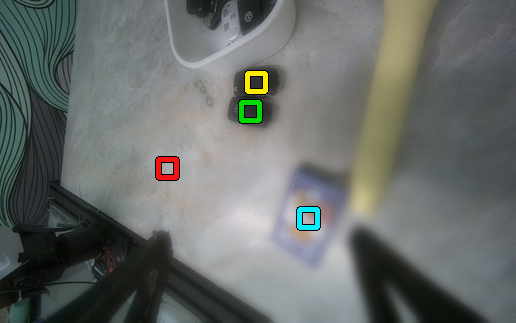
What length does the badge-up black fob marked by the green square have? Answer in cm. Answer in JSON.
{"estimate_cm": 6.5}
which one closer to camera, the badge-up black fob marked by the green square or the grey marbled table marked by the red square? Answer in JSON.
{"estimate": "badge-up black fob"}
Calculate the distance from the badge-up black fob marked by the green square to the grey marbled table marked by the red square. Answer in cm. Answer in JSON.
{"estimate_cm": 18.9}
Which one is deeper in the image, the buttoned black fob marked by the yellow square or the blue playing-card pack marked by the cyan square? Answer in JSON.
{"estimate": "buttoned black fob"}
